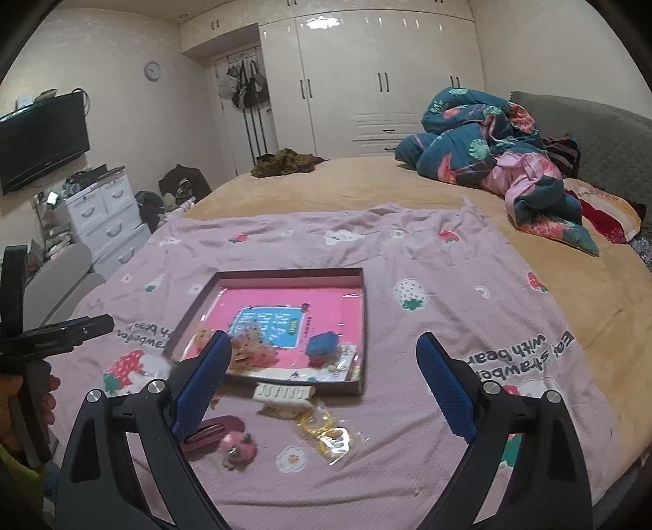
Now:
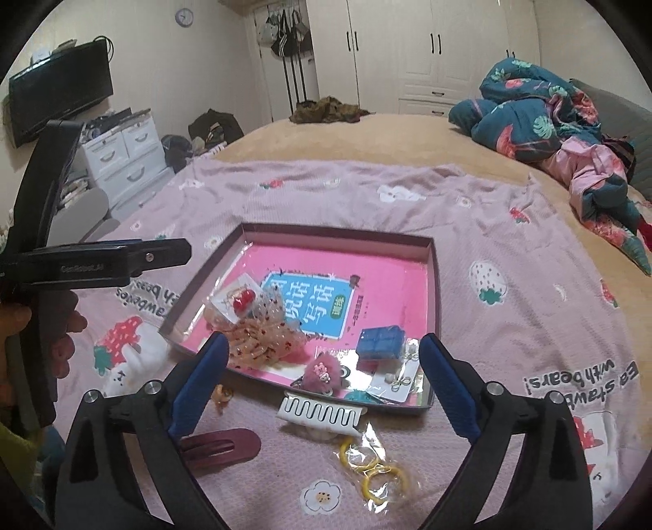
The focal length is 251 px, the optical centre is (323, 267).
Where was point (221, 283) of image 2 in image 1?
[206, 319]
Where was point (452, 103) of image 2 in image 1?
[401, 138]
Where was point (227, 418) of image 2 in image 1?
[219, 411]
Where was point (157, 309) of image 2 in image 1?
[156, 343]
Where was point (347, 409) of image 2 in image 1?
[301, 387]
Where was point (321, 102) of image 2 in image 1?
[278, 156]
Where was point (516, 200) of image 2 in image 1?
[448, 223]
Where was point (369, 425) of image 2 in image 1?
[319, 400]
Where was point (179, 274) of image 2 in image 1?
[170, 316]
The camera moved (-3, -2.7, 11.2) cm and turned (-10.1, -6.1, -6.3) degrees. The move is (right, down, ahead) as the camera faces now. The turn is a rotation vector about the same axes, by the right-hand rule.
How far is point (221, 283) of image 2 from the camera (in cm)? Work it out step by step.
Same point in image 1: (206, 319)
Lens distortion: too large to triangulate
Depth by eye: about 35.2 cm
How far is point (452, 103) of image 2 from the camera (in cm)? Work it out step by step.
Same point in image 1: (401, 138)
Lens distortion: too large to triangulate
Depth by eye: about 182.6 cm
